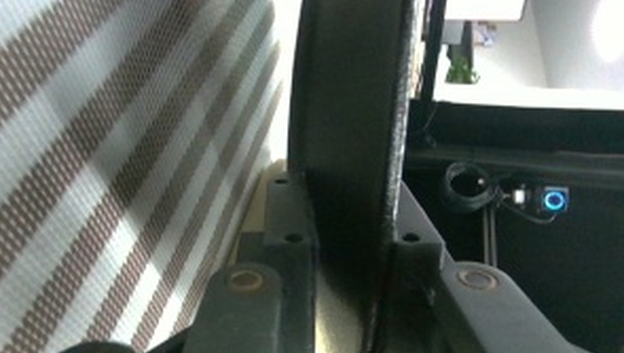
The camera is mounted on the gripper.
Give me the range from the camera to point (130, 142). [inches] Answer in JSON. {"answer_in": 5.0}
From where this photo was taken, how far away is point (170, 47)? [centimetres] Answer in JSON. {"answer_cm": 14.4}
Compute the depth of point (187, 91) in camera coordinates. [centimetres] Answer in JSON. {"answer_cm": 15.8}
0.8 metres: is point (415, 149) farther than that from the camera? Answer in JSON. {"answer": true}
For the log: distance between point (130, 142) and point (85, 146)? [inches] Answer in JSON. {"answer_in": 0.8}
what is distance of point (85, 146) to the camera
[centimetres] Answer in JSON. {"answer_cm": 10.9}
